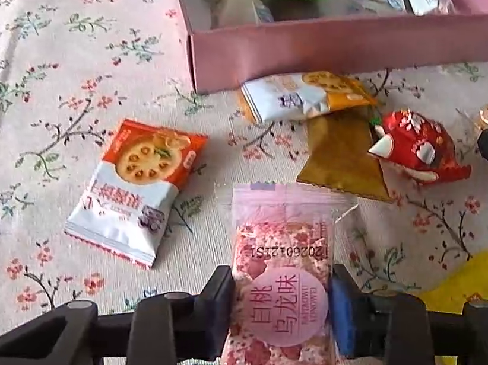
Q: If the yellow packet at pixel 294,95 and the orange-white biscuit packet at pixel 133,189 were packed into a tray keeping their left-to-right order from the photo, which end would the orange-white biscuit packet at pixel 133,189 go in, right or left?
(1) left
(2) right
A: (1) left
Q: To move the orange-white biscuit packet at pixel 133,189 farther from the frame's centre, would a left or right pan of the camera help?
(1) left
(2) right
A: (2) right
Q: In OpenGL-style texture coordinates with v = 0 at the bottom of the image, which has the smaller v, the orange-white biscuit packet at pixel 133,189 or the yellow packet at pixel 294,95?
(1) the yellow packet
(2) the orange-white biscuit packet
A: (2) the orange-white biscuit packet
